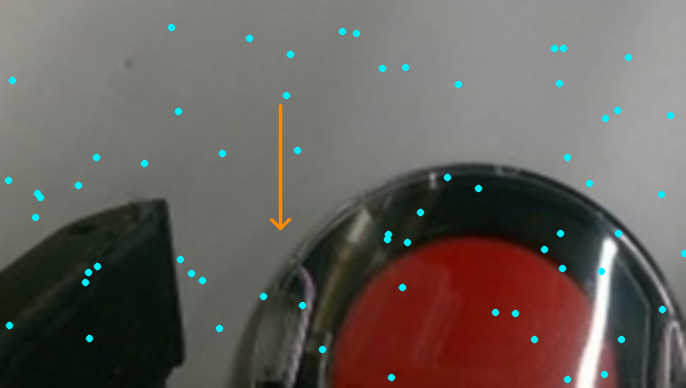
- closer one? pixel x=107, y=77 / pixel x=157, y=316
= pixel x=157, y=316
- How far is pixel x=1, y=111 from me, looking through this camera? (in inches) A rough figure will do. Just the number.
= 5
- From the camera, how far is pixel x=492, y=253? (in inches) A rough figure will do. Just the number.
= 4
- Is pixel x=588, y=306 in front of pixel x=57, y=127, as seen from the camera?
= Yes
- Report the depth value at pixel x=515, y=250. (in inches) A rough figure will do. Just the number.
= 4
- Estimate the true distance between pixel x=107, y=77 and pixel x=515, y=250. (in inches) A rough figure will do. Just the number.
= 3
